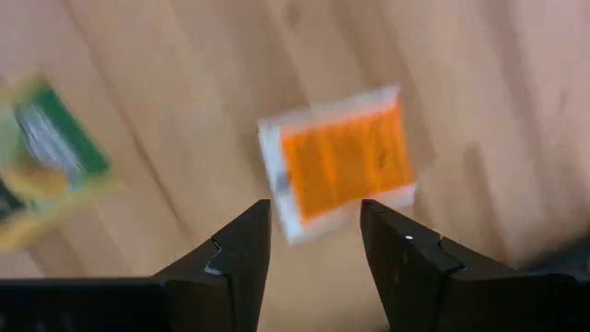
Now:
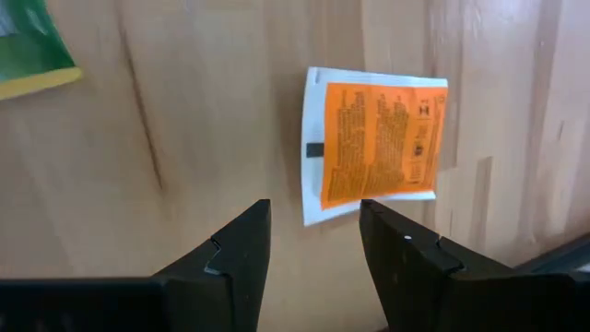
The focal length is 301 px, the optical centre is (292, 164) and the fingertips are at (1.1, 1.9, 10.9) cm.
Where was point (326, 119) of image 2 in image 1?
[286, 153]
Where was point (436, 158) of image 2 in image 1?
[406, 160]
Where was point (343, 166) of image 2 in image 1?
[312, 184]
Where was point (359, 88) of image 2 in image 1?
[307, 123]
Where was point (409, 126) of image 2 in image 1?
[366, 140]
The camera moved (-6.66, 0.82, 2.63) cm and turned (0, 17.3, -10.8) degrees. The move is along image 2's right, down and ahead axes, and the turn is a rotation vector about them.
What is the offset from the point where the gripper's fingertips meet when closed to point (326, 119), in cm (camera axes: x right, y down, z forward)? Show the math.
In image 1: (286, 153)
Lens distortion: small
Corrected for the turn = (286, 153) rotated by (0, -17.3, 10.8) degrees = (195, 143)
Disparity in x = 195 - 326 = -131 px
Pixels from centre = 195 - 292 = -97 px
Depth = (focal length · move right - pixels from centre · move ahead) / disparity = (301 · (-6.66) - (-97) · 2.63) / (-131) = (-2004.66 - (-255.11)) / (-131) = -1749.55 / (-131) = 13.4 cm
Right of the camera = (x - centre x) · depth / focal length = (326 - 292) · 13.4 / 301 = 1.5 cm
Down from the camera = (y - centre y) · depth / focal length = (119 - 164) · 13.4 / 301 = -2.0 cm
Offset = (right, down, depth) - fingertips = (1.5, -2.0, 13.4) - (1.1, 1.9, 10.9) = (0.4, -3.9, 2.5) cm
Would the fingertips close on that exact spot? no
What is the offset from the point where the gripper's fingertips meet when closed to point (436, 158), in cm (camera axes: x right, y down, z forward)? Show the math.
In image 1: (406, 160)
Lens distortion: small
Corrected for the turn = (406, 160) rotated by (0, -17.3, 10.8) degrees = (309, 172)
Disparity in x = 309 - 436 = -127 px
Pixels from centre = 309 - 292 = 17 px
Depth = (focal length · move right - pixels from centre · move ahead) / disparity = (301 · (-6.66) - 17 · 2.63) / (-127) = (-2004.66 - 44.71) / (-127) = -2049.37 / (-127) = 16.1 cm
Right of the camera = (x - centre x) · depth / focal length = (436 - 292) · 16.1 / 301 = 7.7 cm
Down from the camera = (y - centre y) · depth / focal length = (158 - 164) · 16.1 / 301 = -0.3 cm
Offset = (right, down, depth) - fingertips = (7.7, -0.3, 16.1) - (1.1, 1.9, 10.9) = (6.6, -2.2, 5.2) cm
Would the fingertips close on that exact spot? no
